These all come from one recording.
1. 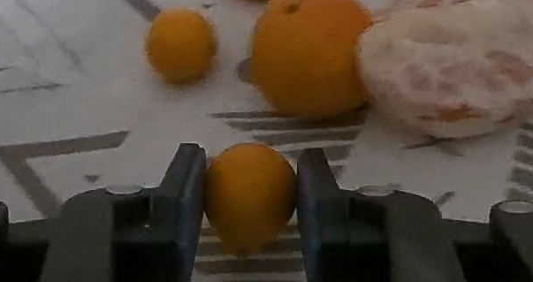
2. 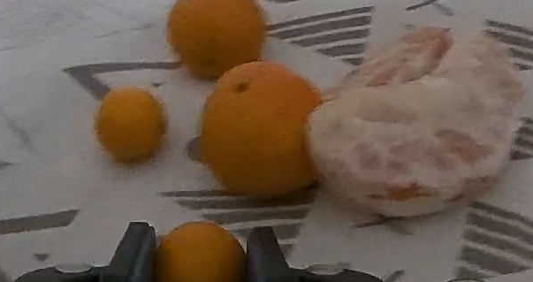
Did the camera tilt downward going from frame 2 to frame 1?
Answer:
yes
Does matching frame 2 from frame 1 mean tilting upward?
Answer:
yes
